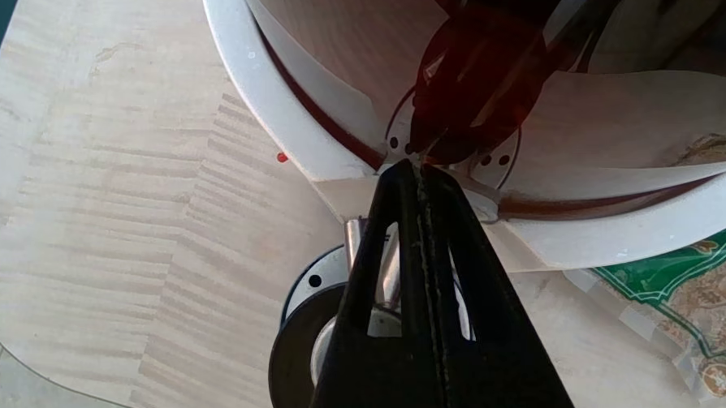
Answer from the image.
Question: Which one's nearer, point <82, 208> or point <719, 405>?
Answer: point <719, 405>

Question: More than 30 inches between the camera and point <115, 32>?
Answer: no

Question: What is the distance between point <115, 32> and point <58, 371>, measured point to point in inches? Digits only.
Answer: 9.8

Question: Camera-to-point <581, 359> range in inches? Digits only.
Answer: 13.3

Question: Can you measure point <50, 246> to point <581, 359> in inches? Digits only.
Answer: 14.7

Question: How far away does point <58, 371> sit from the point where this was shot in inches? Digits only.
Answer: 14.1

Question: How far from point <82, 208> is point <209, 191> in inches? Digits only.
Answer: 3.7

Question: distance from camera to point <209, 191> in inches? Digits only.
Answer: 14.6

